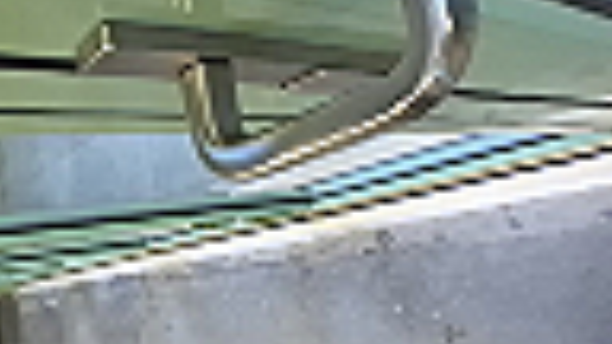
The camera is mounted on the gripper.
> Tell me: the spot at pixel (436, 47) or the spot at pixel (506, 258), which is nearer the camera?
spot at pixel (436, 47)
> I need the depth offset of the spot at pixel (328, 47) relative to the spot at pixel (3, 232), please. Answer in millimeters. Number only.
-647
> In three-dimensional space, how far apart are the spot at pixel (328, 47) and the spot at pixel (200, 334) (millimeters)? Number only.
1951
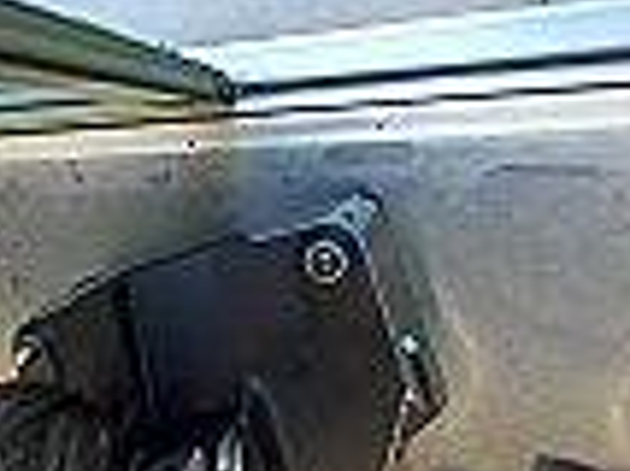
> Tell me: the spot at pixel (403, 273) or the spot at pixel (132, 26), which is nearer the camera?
spot at pixel (403, 273)
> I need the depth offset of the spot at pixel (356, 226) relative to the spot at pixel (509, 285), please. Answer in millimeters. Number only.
-200
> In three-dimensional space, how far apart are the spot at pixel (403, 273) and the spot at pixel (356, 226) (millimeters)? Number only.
185
